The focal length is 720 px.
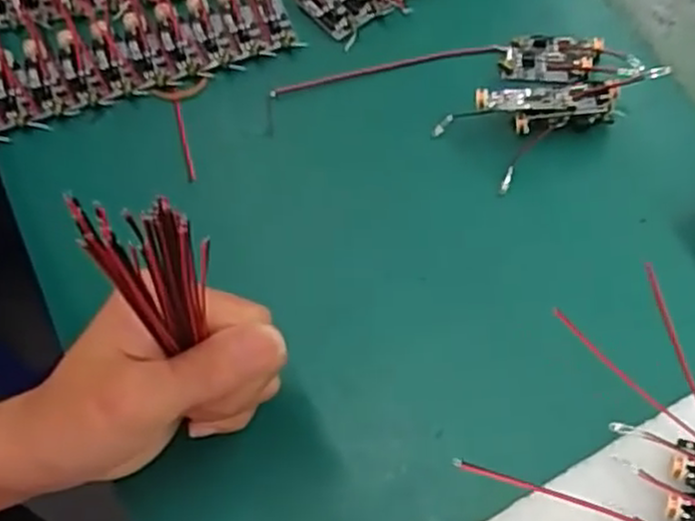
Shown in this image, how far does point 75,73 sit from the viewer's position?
0.404 meters

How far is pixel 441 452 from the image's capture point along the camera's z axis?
28.5 centimetres

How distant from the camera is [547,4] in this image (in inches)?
15.08

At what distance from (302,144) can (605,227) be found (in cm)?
15.0

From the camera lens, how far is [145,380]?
24.6 centimetres

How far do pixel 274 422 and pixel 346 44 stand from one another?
20.2 centimetres

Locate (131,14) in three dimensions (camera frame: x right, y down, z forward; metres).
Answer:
(-0.099, -0.121, 0.414)

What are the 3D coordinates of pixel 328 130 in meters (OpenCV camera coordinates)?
(-0.004, -0.061, 0.367)

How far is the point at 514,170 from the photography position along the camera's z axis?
338mm

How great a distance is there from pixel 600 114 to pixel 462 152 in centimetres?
6.9

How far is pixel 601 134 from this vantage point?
338mm

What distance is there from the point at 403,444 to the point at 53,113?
0.234m

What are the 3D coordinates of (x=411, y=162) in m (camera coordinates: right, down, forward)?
(0.034, -0.046, 0.354)

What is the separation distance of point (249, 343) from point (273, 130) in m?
0.162

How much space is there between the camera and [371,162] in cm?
35.9

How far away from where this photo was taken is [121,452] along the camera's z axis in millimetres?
254

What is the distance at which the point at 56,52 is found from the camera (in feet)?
1.350
